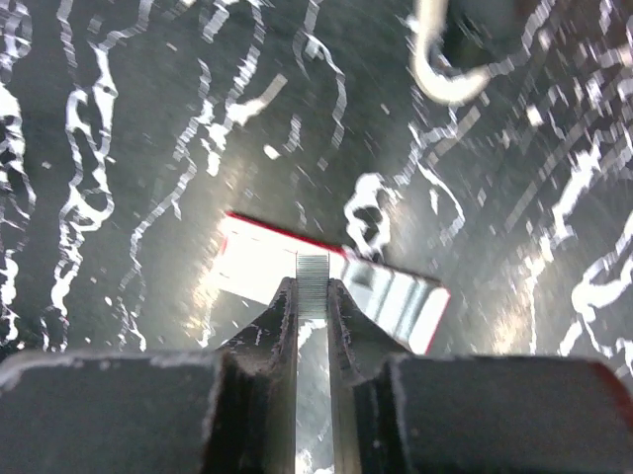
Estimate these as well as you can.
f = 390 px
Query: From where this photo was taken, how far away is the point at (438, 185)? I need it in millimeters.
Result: 205
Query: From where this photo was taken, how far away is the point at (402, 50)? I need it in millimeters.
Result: 196
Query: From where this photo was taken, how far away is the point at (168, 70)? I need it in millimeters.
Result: 207
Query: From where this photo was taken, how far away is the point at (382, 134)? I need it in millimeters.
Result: 203
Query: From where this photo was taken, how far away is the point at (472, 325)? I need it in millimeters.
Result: 215
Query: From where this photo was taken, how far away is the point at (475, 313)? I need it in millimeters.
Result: 214
